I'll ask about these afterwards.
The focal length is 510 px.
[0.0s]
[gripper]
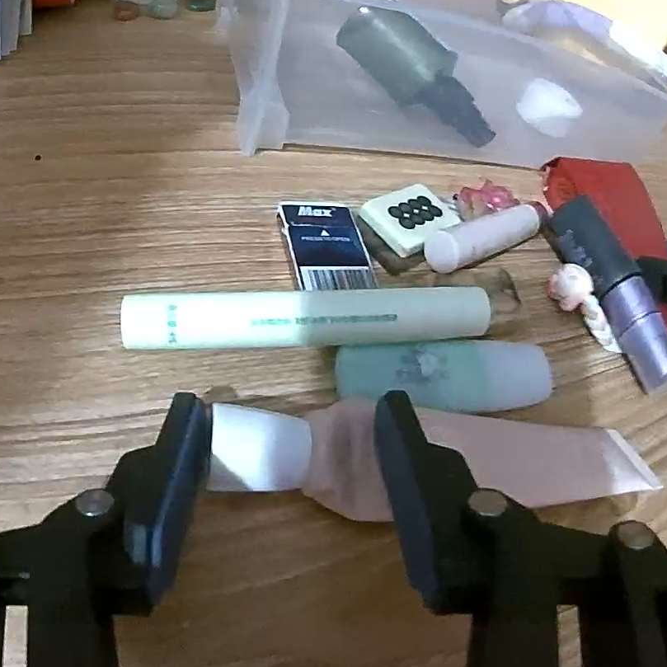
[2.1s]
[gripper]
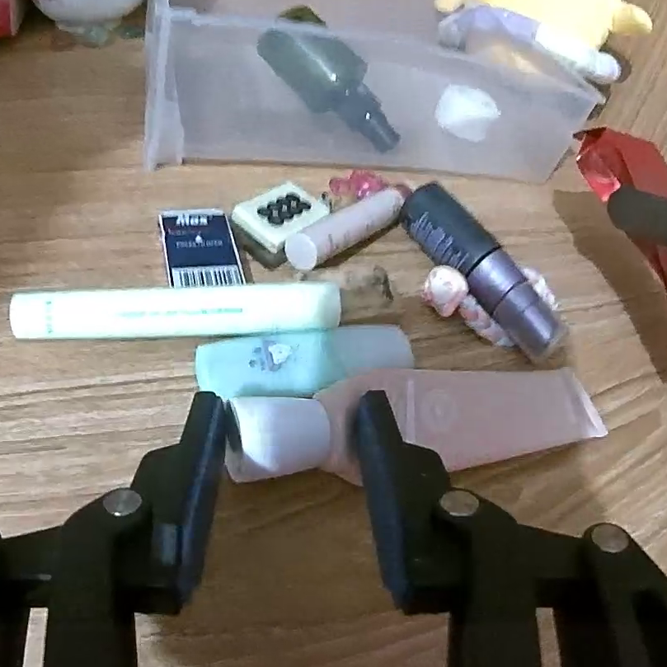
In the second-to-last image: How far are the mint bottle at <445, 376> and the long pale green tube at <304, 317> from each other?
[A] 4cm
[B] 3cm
A
